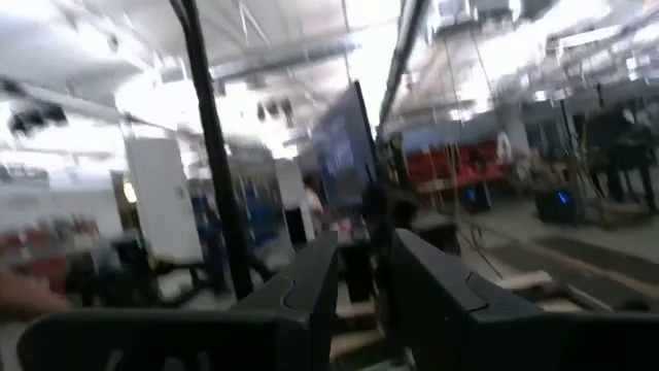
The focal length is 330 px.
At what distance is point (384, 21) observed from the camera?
3590 millimetres

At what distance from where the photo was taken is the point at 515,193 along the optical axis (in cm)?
472.2

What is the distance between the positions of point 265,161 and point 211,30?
1.847 m

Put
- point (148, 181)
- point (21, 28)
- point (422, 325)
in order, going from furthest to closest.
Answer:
point (148, 181) > point (21, 28) > point (422, 325)

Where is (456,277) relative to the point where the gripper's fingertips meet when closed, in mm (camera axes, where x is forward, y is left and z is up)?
(-38, -16, -1)

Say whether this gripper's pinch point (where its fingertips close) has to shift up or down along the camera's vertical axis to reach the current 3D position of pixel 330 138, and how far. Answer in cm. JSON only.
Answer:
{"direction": "up", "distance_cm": 23.2}

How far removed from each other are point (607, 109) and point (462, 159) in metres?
1.856

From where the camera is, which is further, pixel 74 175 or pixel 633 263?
pixel 74 175

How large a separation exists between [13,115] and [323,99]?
3.651 m

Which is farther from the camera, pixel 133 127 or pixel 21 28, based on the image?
pixel 133 127

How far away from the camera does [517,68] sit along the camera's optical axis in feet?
15.223

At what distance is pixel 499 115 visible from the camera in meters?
4.737

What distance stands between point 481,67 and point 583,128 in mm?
1558

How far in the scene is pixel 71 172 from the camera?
4.535m

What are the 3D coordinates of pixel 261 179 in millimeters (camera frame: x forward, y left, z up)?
(4690, 1029, 100)

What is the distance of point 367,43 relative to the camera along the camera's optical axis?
3665 millimetres

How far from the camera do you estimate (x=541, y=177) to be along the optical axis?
4.577 metres

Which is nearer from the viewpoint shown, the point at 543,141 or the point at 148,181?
the point at 148,181

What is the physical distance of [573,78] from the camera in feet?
14.471

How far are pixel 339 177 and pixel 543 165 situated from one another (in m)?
4.234

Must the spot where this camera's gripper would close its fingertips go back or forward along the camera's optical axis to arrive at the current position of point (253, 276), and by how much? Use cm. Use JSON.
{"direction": "forward", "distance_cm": 75.4}

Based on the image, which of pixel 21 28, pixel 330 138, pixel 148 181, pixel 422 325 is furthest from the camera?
pixel 148 181

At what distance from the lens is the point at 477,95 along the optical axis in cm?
478.1

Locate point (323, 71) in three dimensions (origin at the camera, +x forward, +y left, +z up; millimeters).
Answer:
(4071, 127, 1411)

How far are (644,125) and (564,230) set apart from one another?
1.615 meters

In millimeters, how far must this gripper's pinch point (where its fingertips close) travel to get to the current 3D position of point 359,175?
1111

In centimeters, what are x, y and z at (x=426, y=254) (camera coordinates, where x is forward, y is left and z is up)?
(8.4, -2.3, -1.7)
